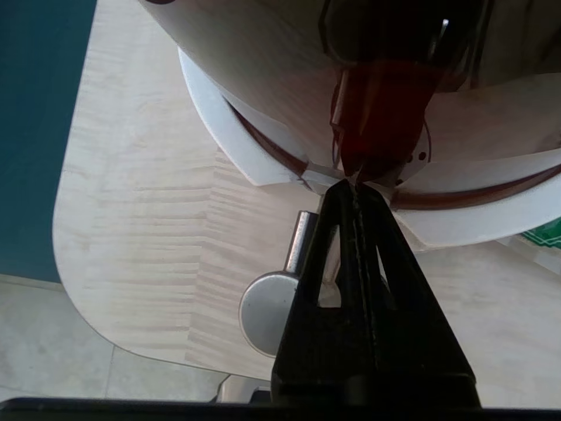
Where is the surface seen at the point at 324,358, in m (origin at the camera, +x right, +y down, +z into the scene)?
(0.008, 0.029, 0.073)

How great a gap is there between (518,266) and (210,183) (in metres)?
0.314

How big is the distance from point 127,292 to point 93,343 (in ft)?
3.284

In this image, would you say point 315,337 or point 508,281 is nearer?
point 315,337

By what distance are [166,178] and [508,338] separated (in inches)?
14.86

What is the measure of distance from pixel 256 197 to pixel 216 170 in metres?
0.055

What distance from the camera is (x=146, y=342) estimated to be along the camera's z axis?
41.0cm

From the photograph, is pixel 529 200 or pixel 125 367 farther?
pixel 125 367

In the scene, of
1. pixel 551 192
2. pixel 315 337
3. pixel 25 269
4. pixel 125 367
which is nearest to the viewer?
pixel 315 337

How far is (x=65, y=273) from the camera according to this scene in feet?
1.455

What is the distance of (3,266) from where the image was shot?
84.4cm

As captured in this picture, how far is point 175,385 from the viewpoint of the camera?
1121 millimetres

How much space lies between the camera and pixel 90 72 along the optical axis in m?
0.471

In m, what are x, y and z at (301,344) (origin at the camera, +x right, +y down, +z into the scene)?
(0.004, 0.027, 0.076)

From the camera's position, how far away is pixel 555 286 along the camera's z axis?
0.310m

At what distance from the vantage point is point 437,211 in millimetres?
132

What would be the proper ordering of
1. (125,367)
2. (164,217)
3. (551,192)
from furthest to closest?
(125,367)
(164,217)
(551,192)

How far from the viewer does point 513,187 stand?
126 mm

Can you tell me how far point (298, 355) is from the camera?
0.074 metres

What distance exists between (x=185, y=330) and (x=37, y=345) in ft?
3.954

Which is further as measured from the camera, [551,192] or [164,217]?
[164,217]

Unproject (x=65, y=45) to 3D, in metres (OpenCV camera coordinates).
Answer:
(-0.472, -0.365, 0.875)

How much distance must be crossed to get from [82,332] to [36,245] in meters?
0.569
